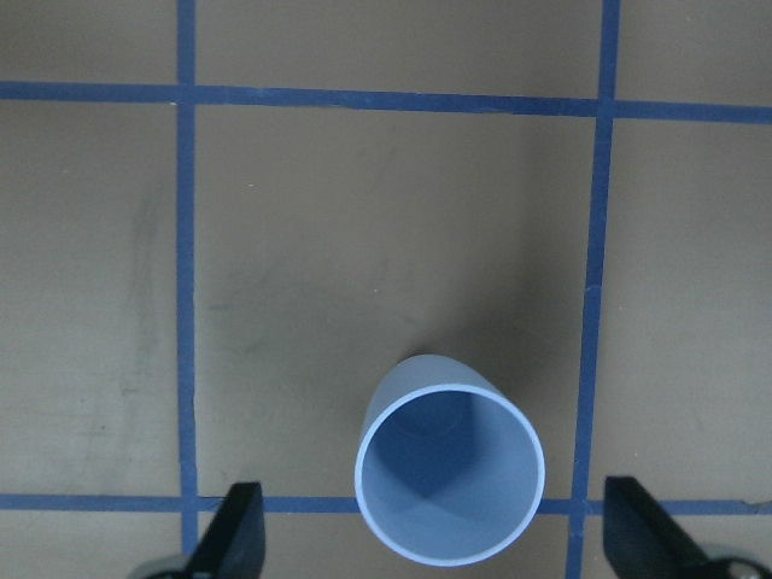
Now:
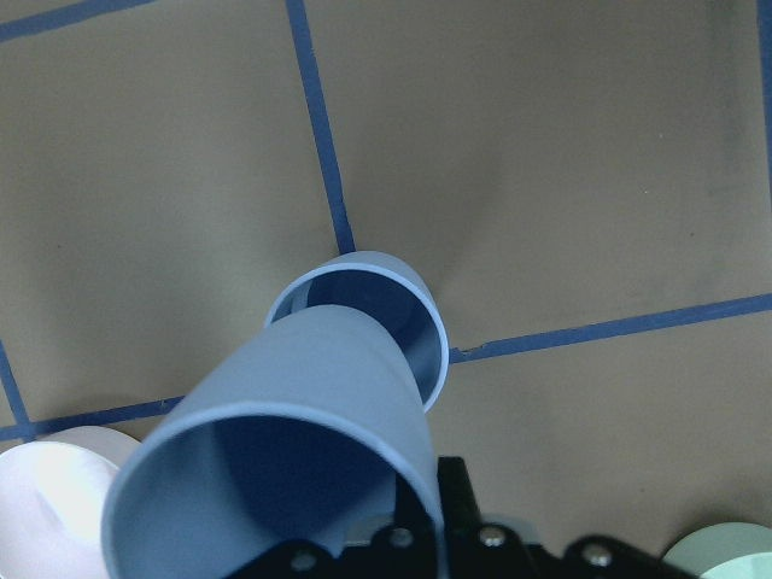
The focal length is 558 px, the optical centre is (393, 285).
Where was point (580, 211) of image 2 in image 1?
[0, 384]
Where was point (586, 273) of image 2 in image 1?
[1, 443]
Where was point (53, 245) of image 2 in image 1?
out of view
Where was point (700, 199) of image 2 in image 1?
[112, 397]
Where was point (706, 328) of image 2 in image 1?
[111, 518]
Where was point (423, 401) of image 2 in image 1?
out of view
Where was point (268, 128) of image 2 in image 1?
out of view
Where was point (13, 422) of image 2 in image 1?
out of view
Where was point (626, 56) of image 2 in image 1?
[55, 253]
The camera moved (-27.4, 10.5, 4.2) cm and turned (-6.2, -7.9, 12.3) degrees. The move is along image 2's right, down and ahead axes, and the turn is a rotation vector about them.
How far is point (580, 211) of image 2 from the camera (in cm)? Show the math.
Same point in image 1: (0, 384)
Lens distortion: small
Corrected for the turn = (0, 384) rotated by (6.2, 7.9, -12.3) degrees = (131, 383)
Parallax in x = 131 - 580 = -449 px
Pixels from centre = 131 - 393 = -262 px
Depth = (focal length * move right - pixels from centre * move ahead) / parallax = (558 * (-27.4) - (-262) * 4.2) / (-449) = (-15289.2 - (-1100.4)) / (-449) = -14188.8 / (-449) = 31.6 cm
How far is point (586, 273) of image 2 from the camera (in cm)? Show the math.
Same point in image 1: (1, 443)
Lens distortion: small
Corrected for the turn = (1, 443) rotated by (6.2, 7.9, -12.3) degrees = (146, 434)
Parallax in x = 146 - 586 = -440 px
Pixels from centre = 146 - 393 = -247 px
Depth = (focal length * move right - pixels from centre * move ahead) / parallax = (558 * (-27.4) - (-247) * 4.2) / (-440) = (-15289.2 - (-1037.4)) / (-440) = -14251.8 / (-440) = 32.4 cm
